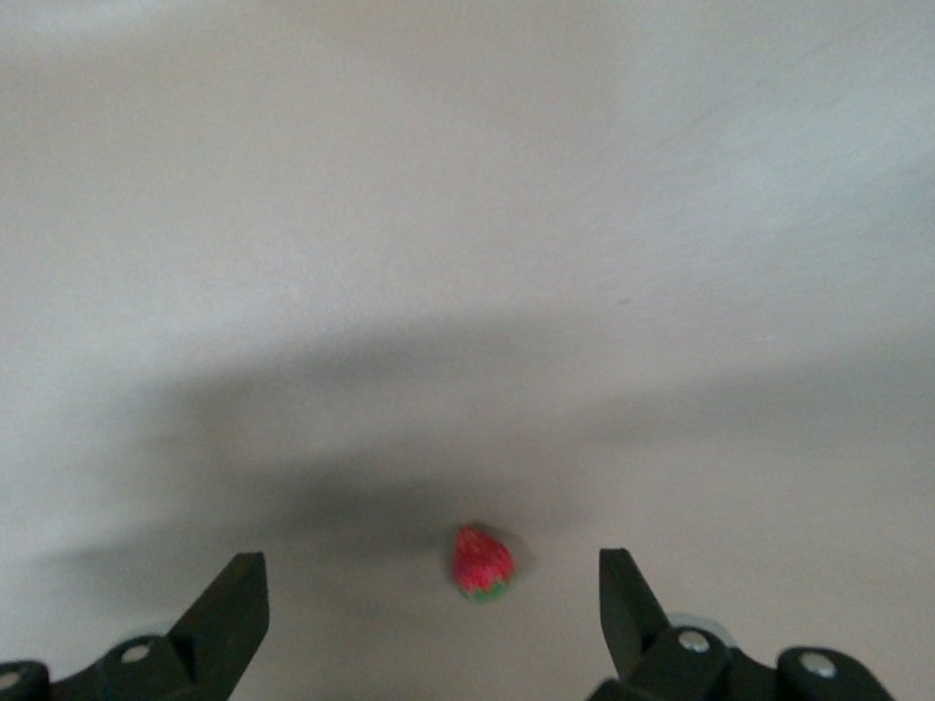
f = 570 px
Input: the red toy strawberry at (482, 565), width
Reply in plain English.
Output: Just about 32 mm.
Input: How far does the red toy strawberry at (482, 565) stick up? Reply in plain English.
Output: It stands 18 mm high.
